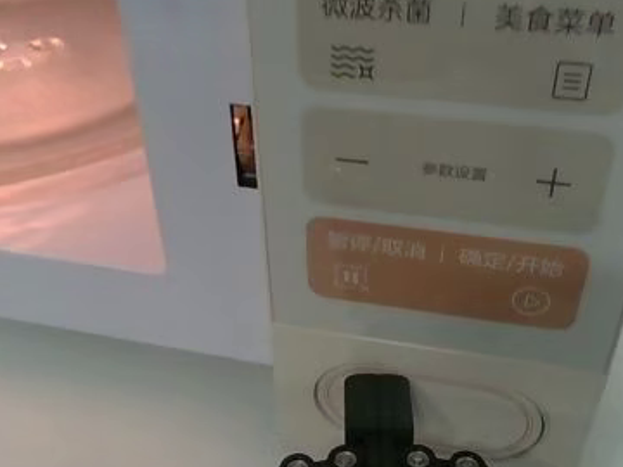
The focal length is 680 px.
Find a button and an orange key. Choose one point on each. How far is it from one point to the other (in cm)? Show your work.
Button: at (497, 415), depth: about 16.6 cm
Orange key: at (447, 274), depth: about 14.6 cm
Offset in the image plane: about 4.1 cm
Depth offset = 16.6 - 14.6 = 2.0 cm
Total distance = sqrt(offset in the image plane^2 + depth offset^2) = sqrt(4.1^2 + 2.0^2) = 4.6 cm
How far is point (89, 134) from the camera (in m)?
0.267
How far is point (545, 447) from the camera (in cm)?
16.9
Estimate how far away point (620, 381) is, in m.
0.235
